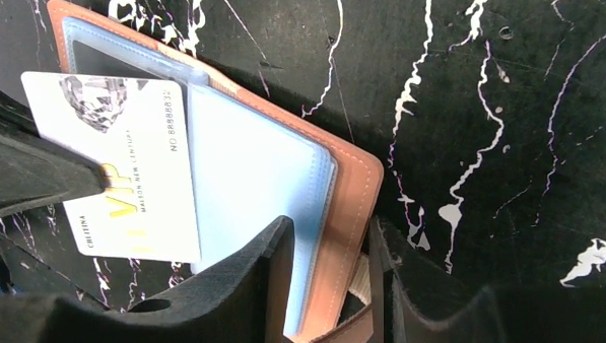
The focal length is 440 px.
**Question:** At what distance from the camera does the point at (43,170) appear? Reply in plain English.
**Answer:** About 17.5 centimeters.

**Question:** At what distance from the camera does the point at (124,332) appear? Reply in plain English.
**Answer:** About 4.6 centimeters.

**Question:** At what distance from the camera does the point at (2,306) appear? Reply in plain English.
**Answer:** About 3.6 centimeters.

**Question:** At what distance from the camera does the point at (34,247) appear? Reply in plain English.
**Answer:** About 35.3 centimeters.

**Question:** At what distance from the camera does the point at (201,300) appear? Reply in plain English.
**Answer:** About 7.8 centimeters.

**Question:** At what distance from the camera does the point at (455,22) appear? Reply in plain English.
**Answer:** About 10.9 centimeters.

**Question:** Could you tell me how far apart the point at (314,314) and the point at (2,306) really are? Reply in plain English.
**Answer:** 14.8 centimeters or so.

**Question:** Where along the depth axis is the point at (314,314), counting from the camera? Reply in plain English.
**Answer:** 17.3 centimeters.

